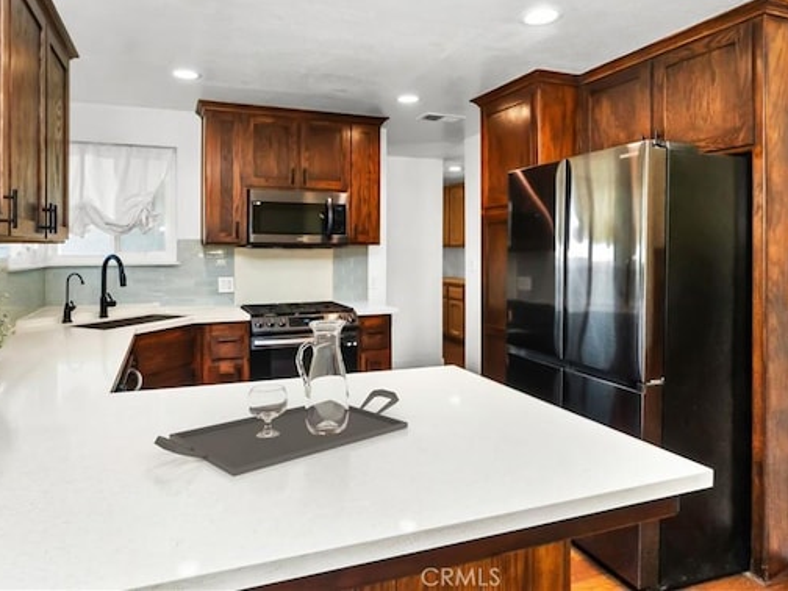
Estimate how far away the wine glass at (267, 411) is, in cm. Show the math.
Endpoints: (267, 383), (267, 439)
Real size ≈ 11.8 cm
Size in pixels = 439 − 383 = 56 px
Focal length ≈ 550 px
Distance from the camera = focal length × real size ÷ size in pixels = 550 × 11.8 ÷ 56 = 115.9 cm
